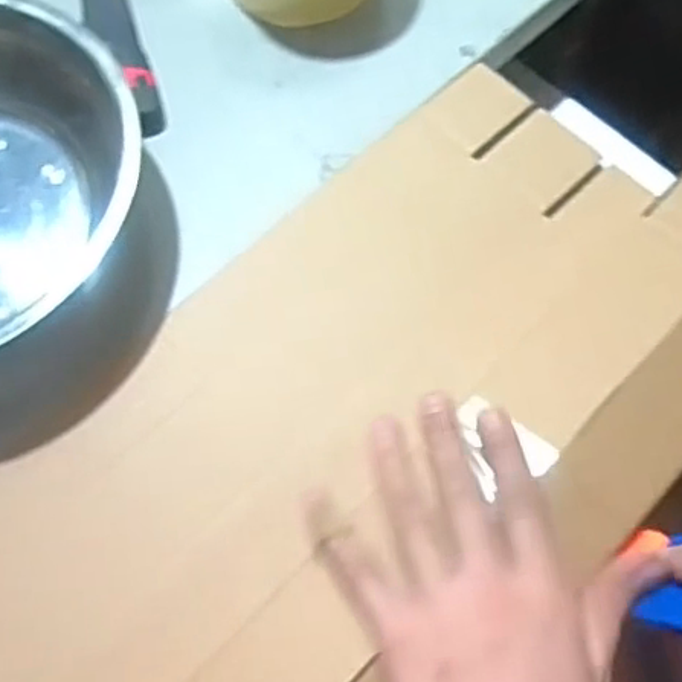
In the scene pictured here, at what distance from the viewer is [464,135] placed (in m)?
0.563

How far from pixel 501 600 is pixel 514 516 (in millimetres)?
43

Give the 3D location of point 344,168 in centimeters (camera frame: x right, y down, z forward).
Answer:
(0.2, -11.1, 55.6)

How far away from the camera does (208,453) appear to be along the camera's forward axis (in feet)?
1.601

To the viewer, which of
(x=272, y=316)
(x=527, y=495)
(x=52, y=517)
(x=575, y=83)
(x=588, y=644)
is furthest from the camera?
(x=575, y=83)

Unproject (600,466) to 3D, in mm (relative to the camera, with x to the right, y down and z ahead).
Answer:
(122, 59, 415)

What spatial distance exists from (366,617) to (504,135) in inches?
13.01

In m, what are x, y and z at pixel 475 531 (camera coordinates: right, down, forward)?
(0.057, 0.081, 0.372)

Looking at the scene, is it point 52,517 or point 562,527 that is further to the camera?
point 52,517

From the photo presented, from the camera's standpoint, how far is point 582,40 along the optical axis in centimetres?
87.5

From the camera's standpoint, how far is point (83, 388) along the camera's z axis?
0.582 meters

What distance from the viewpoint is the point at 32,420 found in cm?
56.6

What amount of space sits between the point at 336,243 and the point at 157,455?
0.170 meters

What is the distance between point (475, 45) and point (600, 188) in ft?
0.437

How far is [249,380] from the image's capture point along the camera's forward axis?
0.509 metres

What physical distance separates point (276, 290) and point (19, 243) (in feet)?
0.535

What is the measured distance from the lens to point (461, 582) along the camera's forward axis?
0.359m

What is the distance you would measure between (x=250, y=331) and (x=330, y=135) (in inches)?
5.64

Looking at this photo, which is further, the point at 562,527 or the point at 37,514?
the point at 37,514

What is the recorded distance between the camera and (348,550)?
15.34 inches

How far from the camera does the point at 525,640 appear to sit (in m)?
0.345

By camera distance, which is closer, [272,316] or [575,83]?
[272,316]

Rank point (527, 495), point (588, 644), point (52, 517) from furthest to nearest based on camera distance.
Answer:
1. point (52, 517)
2. point (527, 495)
3. point (588, 644)
